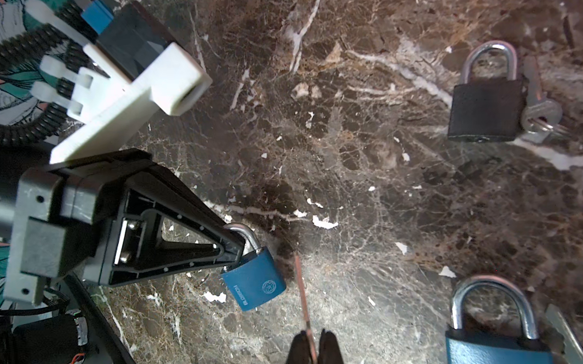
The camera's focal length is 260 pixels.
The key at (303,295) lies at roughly 19cm from the camera.
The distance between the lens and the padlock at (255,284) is 18cm.
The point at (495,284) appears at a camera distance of 12cm.
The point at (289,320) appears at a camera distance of 20cm.
